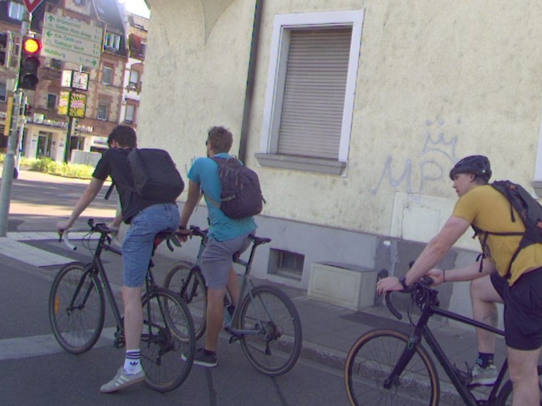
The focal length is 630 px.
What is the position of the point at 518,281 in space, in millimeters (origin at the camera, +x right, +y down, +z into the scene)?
(1353, 418, 3299)

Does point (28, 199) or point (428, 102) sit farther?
point (28, 199)

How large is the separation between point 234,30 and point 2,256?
4.43 meters

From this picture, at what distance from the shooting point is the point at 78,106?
35816mm

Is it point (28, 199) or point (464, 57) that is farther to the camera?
point (28, 199)

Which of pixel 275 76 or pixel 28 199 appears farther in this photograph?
pixel 28 199

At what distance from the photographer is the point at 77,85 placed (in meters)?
35.6

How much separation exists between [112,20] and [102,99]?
28.9 ft

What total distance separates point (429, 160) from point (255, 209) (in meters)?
3.04

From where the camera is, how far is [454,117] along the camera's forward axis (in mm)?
7104

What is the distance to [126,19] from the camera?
7126cm

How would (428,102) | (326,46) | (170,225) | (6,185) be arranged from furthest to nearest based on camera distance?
(6,185) → (326,46) → (428,102) → (170,225)

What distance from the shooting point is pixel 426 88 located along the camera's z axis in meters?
7.36

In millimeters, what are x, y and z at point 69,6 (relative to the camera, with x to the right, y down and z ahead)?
(-18627, -17997, 64058)

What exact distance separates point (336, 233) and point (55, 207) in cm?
1189

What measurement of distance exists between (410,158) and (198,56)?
4117mm

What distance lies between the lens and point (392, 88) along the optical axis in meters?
7.70

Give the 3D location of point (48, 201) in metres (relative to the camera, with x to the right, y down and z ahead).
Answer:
(-6.32, -0.05, 19.78)

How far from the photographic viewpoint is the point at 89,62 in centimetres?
1173

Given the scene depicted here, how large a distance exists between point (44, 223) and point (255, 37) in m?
6.63

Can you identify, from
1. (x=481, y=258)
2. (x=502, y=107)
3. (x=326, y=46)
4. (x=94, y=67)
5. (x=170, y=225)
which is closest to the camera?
(x=481, y=258)

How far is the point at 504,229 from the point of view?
3379 mm

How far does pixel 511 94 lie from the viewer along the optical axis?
6.65m
